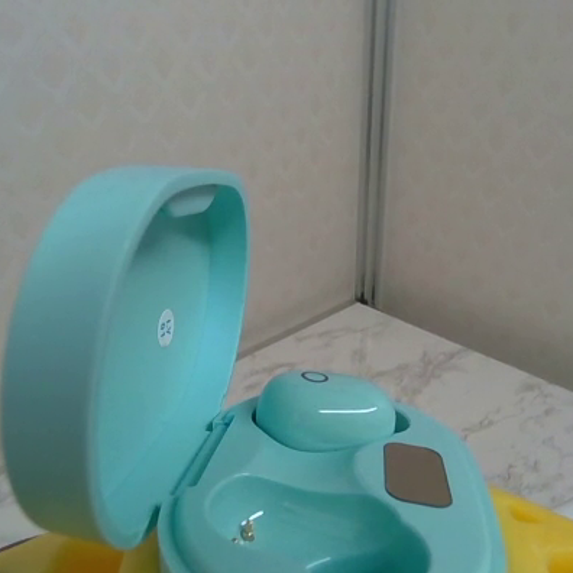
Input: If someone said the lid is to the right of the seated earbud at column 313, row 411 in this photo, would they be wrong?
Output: yes
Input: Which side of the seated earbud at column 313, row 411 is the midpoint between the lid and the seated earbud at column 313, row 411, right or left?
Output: left
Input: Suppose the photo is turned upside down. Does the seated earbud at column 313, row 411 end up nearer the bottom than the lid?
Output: no
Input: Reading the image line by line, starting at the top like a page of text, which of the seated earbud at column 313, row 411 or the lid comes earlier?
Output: the lid
